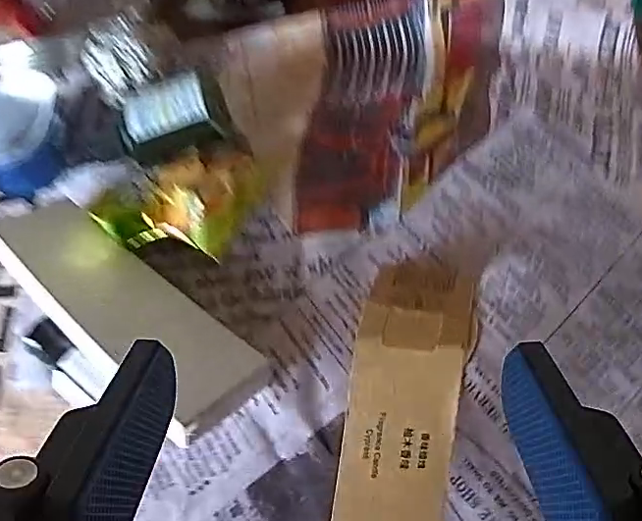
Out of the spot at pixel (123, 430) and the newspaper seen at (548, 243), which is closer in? The closer one is the spot at pixel (123, 430).
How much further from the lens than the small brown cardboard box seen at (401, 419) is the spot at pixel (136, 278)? Approximately 2 inches.
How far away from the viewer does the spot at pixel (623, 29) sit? 11 inches.
